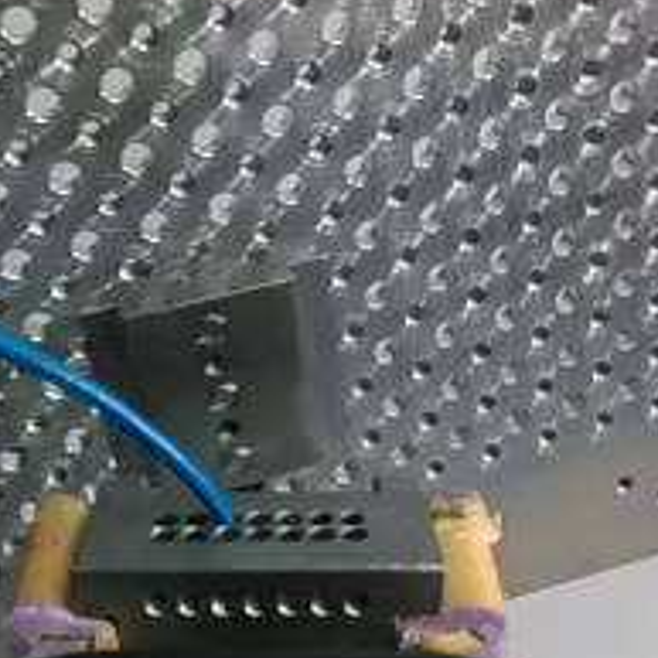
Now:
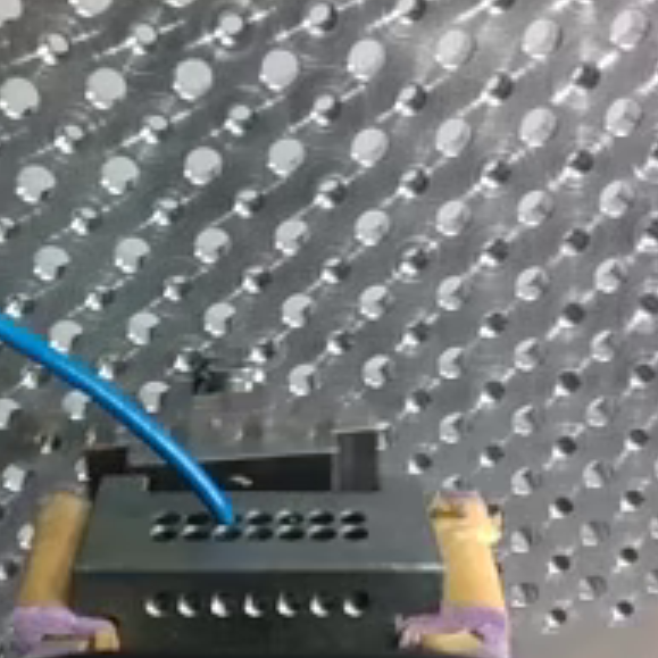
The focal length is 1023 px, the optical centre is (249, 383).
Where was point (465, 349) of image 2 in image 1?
[377, 220]
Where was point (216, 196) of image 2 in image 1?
[133, 112]
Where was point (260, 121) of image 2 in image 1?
[162, 37]
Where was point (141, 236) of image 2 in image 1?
[71, 160]
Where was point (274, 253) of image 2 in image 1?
[194, 158]
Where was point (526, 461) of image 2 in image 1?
[445, 316]
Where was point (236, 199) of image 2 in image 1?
[152, 113]
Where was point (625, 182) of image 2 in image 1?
[492, 47]
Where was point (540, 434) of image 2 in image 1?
[453, 289]
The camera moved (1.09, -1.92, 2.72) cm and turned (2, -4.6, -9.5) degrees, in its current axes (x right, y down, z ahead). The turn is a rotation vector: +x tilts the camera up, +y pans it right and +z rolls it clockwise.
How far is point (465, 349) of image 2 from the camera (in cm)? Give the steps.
Same point in image 1: (377, 220)
Lens distortion: small
With the camera's turn undone = (377, 220) rotated by (-2, 4.6, 9.5) degrees = (483, 285)
Shift in y = 285 - 349 = -64 px
Pixels from centre = 285 - 383 = -98 px
Depth = (focal length × move down - pixels from centre × move ahead) / shift = (1023 × (-1.92) - (-98) × 2.72) / (-64) = (-1964.16 - (-266.56)) / (-64) = -1697.6 / (-64) = 26.5 cm
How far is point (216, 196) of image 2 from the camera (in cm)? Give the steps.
Same point in image 1: (133, 112)
Lens distortion: small
With the camera's turn undone = (133, 112) rotated by (-2, 4.6, 9.5) degrees = (259, 142)
Shift in y = 142 - 196 = -54 px
Pixels from centre = 142 - 383 = -241 px
Depth = (focal length × move down - pixels from centre × move ahead) / shift = (1023 × (-1.92) - (-241) × 2.72) / (-54) = (-1964.16 - (-655.52)) / (-54) = -1308.64 / (-54) = 24.2 cm
